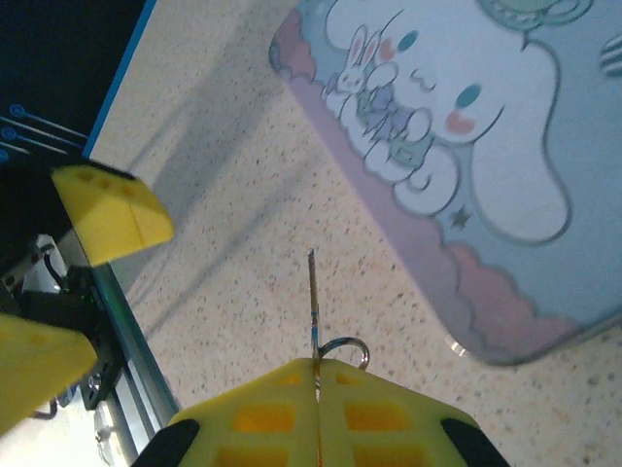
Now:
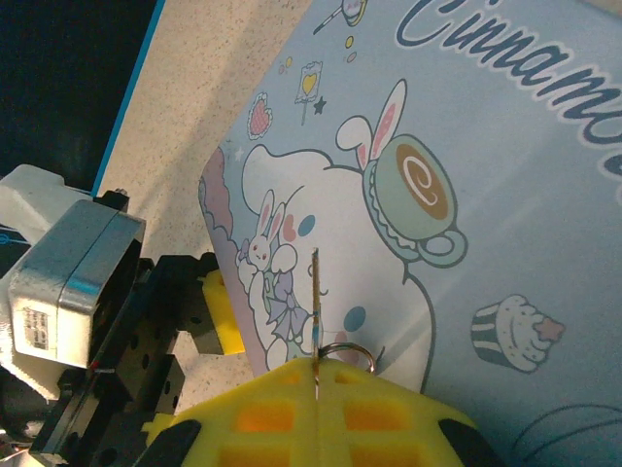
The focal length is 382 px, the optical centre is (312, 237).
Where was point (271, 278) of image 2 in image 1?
[367, 96]
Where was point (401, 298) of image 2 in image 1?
[522, 60]
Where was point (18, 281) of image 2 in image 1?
moved
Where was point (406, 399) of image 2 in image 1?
on the gripper
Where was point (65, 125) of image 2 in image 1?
[67, 64]
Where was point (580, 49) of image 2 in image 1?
out of view
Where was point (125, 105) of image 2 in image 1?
[132, 49]
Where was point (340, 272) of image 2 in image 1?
[450, 64]
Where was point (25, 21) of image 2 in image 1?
out of view
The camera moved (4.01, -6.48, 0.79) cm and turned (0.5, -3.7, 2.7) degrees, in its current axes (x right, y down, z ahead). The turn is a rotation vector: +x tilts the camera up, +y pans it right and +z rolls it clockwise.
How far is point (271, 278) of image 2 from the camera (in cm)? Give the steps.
Match in image 1: (367, 96)
Lens distortion: small
With the camera's turn undone = (367, 96) rotated by (-0.5, 3.7, -2.7) degrees = (386, 95)
Disparity in y = 95 - 278 = -183 px
Pixels from centre = 95 - 237 = -142 px
Depth = (focal length * move down - pixels from centre * move ahead) / disparity = (382 * (-6.48) - (-142) * 0.79) / (-183) = (-2475.36 - (-112.18)) / (-183) = -2363.18 / (-183) = 12.9 cm
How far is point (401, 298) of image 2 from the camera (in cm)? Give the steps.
Match in image 1: (522, 60)
Lens distortion: small
With the camera's turn undone = (522, 60) rotated by (-0.5, 3.7, -2.7) degrees = (545, 47)
Disparity in y = 47 - 298 = -251 px
Pixels from centre = 47 - 237 = -190 px
Depth = (focal length * move down - pixels from centre * move ahead) / disparity = (382 * (-6.48) - (-190) * 0.79) / (-251) = (-2475.36 - (-150.1)) / (-251) = -2325.26 / (-251) = 9.3 cm
